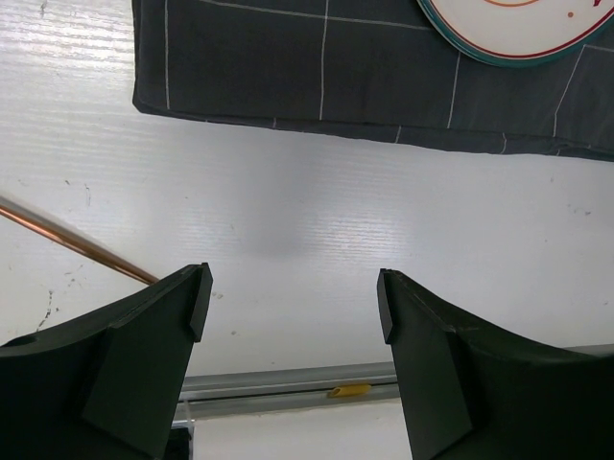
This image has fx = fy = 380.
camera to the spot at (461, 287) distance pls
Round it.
Roughly 36 centimeters.
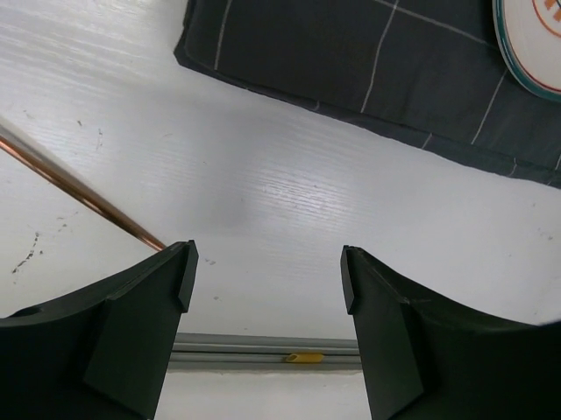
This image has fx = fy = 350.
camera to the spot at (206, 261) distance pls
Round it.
Roughly 27 centimeters.
